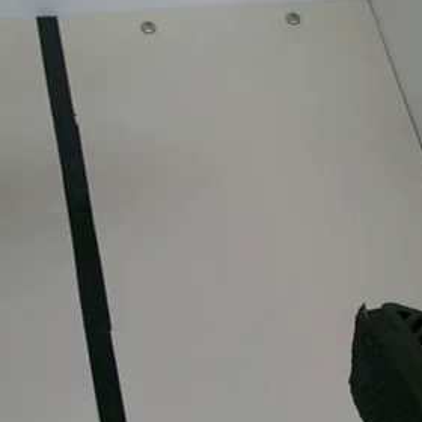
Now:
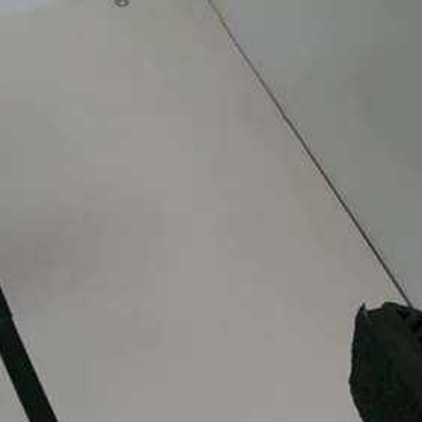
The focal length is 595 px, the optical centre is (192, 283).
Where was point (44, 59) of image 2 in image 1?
[201, 61]
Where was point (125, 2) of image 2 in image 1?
[297, 20]
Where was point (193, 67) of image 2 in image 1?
[351, 105]
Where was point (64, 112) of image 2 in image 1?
[209, 121]
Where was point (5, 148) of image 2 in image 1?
[142, 145]
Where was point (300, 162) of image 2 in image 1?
out of view
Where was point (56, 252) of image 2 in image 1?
[169, 267]
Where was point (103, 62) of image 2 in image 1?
[260, 78]
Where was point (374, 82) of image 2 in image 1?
out of view
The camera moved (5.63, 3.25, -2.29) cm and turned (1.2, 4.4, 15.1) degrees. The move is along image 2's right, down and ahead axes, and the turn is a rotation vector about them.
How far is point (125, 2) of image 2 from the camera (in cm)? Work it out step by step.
Match in image 1: (297, 20)
Lens distortion: small
With the camera's turn undone = (297, 20) rotated by (-1.2, -4.4, -15.1) degrees = (181, 24)
Disparity in x = 181 − 125 = 56 px
Pixels from centre = 181 − 192 = -11 px
Depth = (focal length × move right − pixels from centre × move ahead) ÷ disparity = (595 × 5.63 − (-11) × (-2.29)) ÷ 56 = (3349.85 − 25.19) ÷ 56 = 3324.66 ÷ 56 = 59.4 cm
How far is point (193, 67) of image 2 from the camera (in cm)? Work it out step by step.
Match in image 1: (351, 105)
Lens distortion: small
With the camera's turn undone = (351, 105) rotated by (-1.2, -4.4, -15.1) degrees = (254, 92)
Disparity in x = 254 − 193 = 61 px
Pixels from centre = 254 − 192 = 62 px
Depth = (focal length × move right − pixels from centre × move ahead) ÷ disparity = (595 × 5.63 − 62 × (-2.29)) ÷ 61 = (3349.85 − (-141.98)) ÷ 61 = 3491.83 ÷ 61 = 57.2 cm
